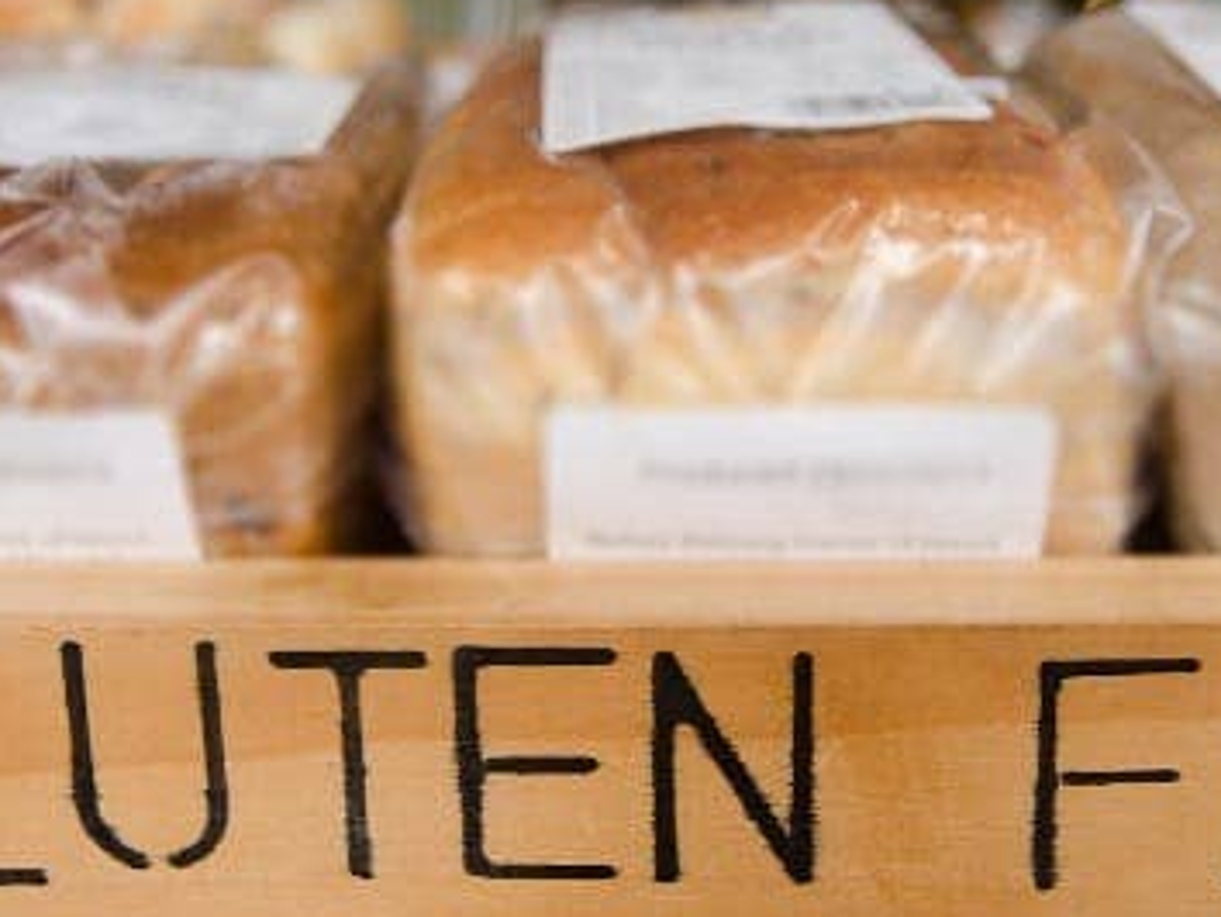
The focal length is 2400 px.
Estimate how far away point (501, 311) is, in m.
0.341
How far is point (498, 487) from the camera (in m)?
0.351
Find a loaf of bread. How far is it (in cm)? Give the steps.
Position in the image: (763, 294)
Edges: (398, 301), (1143, 280)
Size in the image = √((1143 − 398)² + (301 − 280)²) = 745 px
Real size ≈ 10.7 cm
Distance = focal length × real size ÷ size in the image = 2400 × 10.7 ÷ 745 = 34.5 cm
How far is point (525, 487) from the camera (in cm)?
35.0
